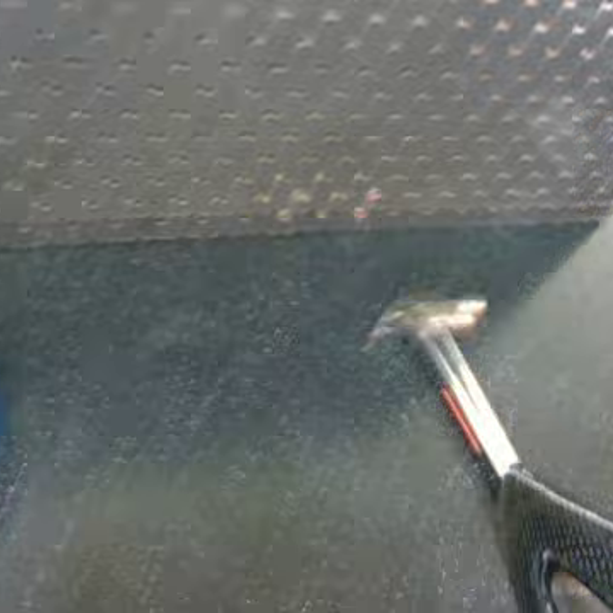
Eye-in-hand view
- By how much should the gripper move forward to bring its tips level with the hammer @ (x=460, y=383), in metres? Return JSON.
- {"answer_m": 0.175}
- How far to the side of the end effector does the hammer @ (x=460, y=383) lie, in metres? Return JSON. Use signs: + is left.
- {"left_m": -0.114}
